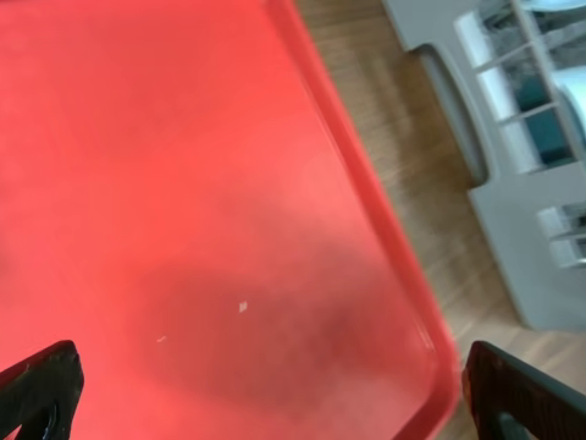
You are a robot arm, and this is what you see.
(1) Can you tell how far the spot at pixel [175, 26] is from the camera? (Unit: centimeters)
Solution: 27.3 centimetres
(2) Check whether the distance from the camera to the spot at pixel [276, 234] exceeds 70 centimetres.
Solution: nope
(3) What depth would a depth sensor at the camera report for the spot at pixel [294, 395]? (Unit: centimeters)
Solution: 27.2 centimetres
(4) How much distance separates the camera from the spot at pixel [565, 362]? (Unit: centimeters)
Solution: 44.8 centimetres
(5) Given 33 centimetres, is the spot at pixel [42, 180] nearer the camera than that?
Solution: yep
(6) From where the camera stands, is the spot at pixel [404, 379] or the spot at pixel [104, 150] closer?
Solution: the spot at pixel [104, 150]
